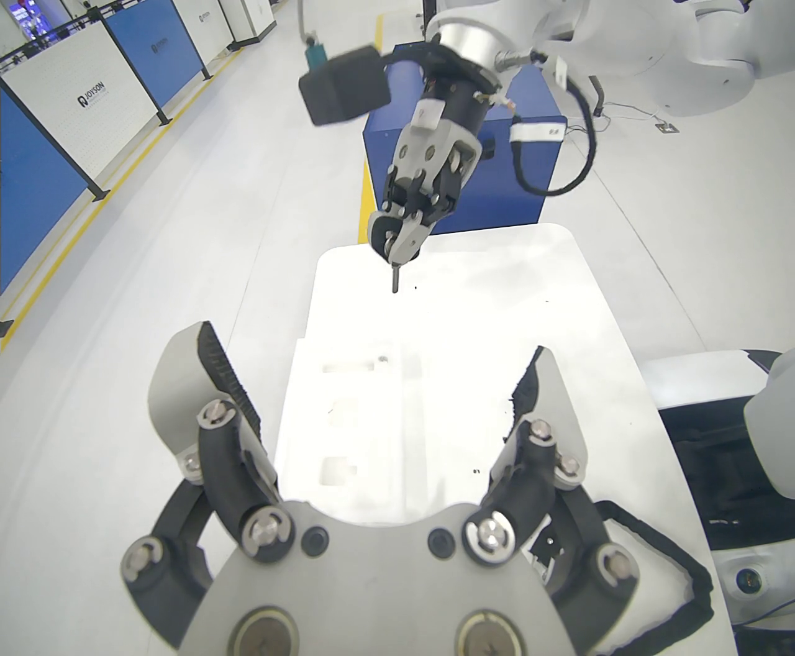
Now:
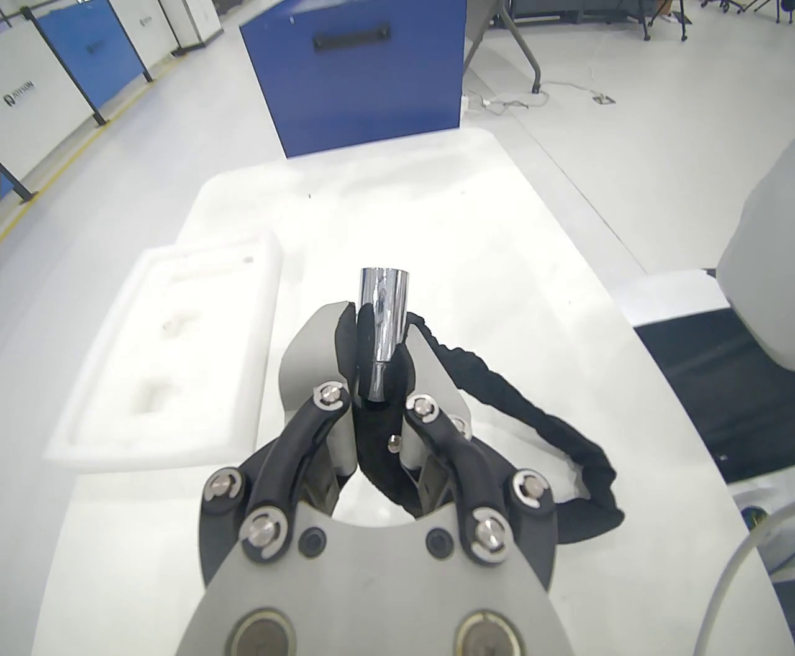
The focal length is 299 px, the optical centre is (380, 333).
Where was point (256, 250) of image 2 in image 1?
[389, 352]
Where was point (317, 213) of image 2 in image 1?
[424, 308]
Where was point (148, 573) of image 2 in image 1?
hidden
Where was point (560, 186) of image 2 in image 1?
[617, 225]
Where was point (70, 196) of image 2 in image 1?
[143, 199]
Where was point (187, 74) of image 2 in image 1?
[244, 73]
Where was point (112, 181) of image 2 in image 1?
[182, 188]
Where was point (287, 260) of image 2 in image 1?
[406, 354]
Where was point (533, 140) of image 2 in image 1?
[592, 172]
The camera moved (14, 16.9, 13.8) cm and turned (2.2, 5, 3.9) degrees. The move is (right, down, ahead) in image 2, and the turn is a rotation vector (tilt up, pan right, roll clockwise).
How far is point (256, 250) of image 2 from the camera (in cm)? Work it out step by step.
Same point in image 1: (389, 352)
Lens distortion: small
Without the rotation = (389, 352) rotated by (-2.2, -5, -3.9) degrees = (365, 364)
Parallax in y = 364 - 250 = 114 px
Pixels from centre = 364 - 333 = 31 px
Depth = (focal length * move down - pixels from centre * move ahead) / parallax = (299 * 16.9 - 31 * 13.8) / 114 = (5053.1 - 427.8) / 114 = 4625.3 / 114 = 40.6 cm
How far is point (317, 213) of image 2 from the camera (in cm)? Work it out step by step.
Same point in image 1: (424, 308)
Lens distortion: small
Without the rotation = (424, 308) rotated by (-2.2, -5, -3.9) degrees = (396, 318)
Parallax in y = 318 - 213 = 105 px
Pixels from centre = 318 - 333 = -15 px
Depth = (focal length * move down - pixels from centre * move ahead) / parallax = (299 * 16.9 - (-15) * 13.8) / 105 = (5053.1 - (-207)) / 105 = 5260.1 / 105 = 50.1 cm
